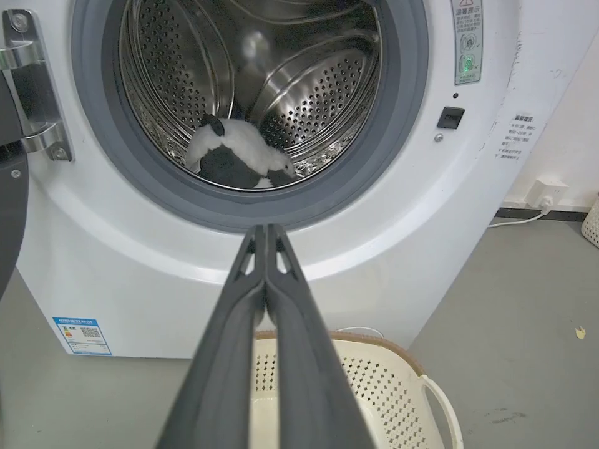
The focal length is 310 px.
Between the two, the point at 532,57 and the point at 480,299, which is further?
the point at 480,299

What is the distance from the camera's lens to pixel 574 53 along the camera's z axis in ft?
0.91

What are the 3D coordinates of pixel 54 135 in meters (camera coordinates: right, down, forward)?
(-0.247, -0.090, 0.278)

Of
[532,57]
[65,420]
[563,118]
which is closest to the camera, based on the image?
[532,57]

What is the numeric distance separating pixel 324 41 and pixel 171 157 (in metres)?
0.41

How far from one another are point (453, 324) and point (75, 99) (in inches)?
31.60

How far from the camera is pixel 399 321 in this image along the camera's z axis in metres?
0.50

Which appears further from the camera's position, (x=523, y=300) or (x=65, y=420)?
(x=523, y=300)

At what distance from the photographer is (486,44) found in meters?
0.28

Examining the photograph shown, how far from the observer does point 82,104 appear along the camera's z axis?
27.2cm

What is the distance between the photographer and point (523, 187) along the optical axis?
1046mm

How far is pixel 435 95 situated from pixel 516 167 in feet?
0.42

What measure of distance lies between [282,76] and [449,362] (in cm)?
68.3

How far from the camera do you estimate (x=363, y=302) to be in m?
0.46

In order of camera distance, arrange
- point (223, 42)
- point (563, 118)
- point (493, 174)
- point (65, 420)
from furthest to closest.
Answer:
point (563, 118) → point (223, 42) → point (65, 420) → point (493, 174)

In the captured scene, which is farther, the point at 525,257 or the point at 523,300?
the point at 525,257

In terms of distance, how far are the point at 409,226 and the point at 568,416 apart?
0.55 meters

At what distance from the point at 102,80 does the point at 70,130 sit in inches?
2.69

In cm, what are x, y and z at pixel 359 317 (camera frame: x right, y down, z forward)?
(8.9, 14.4, 48.5)

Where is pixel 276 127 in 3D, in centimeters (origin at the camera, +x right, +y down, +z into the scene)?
(-5.7, -22.5, 69.7)

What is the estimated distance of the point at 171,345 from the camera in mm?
497

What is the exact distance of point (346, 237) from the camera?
0.41 m

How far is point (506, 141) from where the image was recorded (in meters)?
0.32
